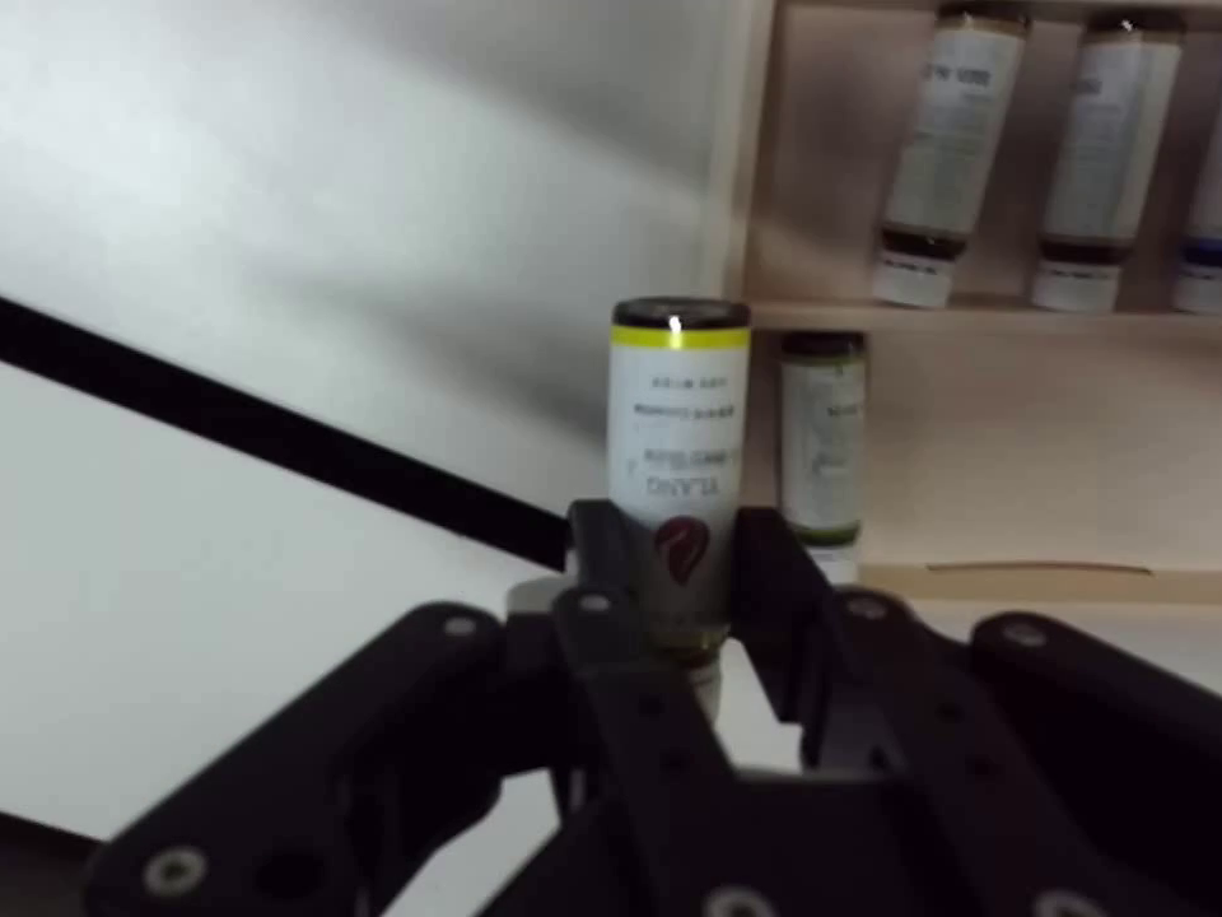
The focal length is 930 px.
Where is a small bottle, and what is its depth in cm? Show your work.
Location: (677, 419)
Opposite edges: (609, 479), (740, 487)
Size in the image = sqrt((740 - 609)^2 + (487 - 479)^2) = 131 px
True size: about 2.3 cm
Depth = focal length * true size / size in the image = 930 * 2.3 / 131 = 16.3 cm
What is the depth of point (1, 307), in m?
0.275
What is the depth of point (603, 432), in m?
0.298
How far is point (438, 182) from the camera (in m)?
0.271
